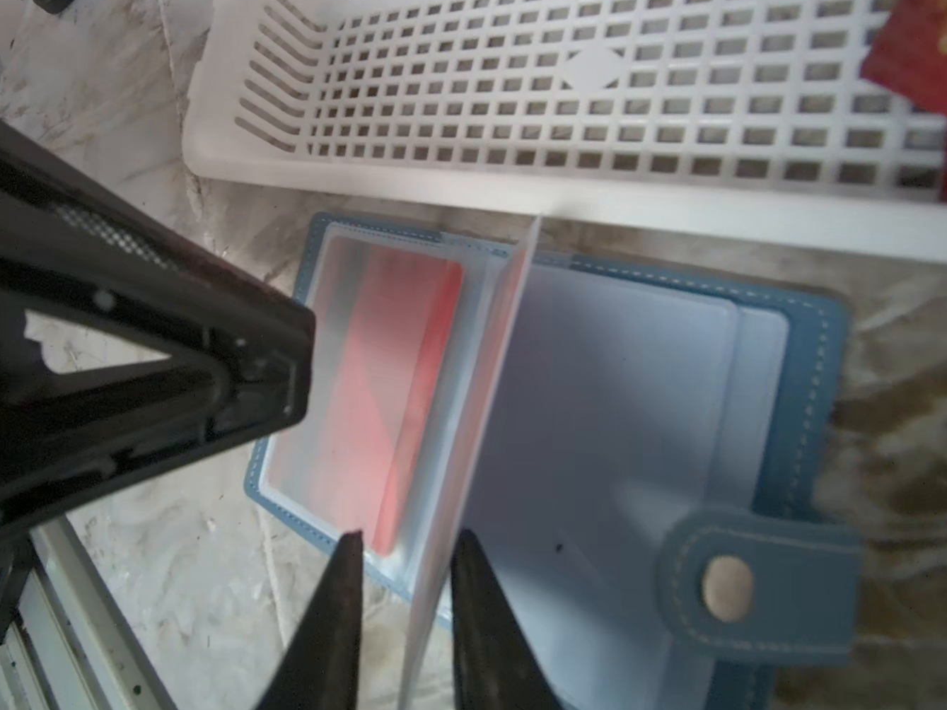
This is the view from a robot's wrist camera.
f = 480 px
Is the blue-grey card holder at (617, 541) located at a straight-line distance of at most 1 inch from the gripper's fingertips?
nope
the spot where the white basket at (523, 39) is: what camera-relative move (left/right, up/down, forward/back) gets the blue-grey card holder at (617, 541) there? Use inches. Round it.
left by 0 inches, then up by 5 inches, then forward by 2 inches
